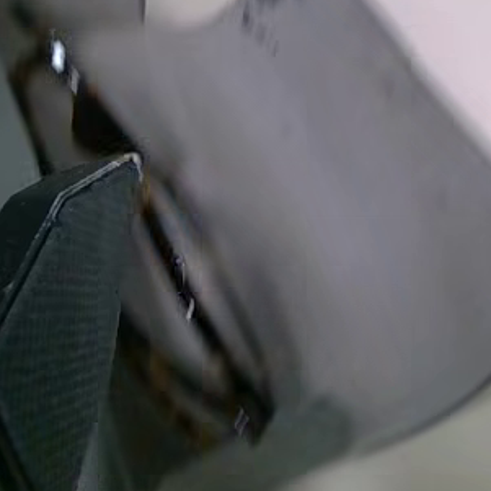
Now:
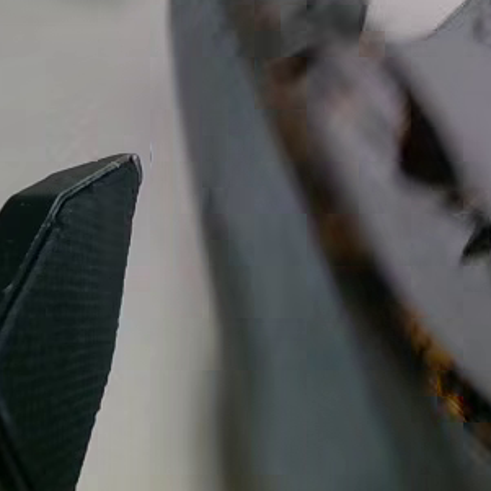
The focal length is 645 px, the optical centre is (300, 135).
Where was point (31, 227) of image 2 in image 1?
on the gripper
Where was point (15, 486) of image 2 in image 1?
on the gripper
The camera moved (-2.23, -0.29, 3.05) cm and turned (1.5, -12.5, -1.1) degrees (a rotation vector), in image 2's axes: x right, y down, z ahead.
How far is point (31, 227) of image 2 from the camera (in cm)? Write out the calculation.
Match in image 1: it moves with the camera, so can't triangulate
Depth by eye ~ 6.9 cm
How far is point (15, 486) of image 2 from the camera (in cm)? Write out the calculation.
Match in image 1: it moves with the camera, so can't triangulate
Depth by eye ~ 6.2 cm
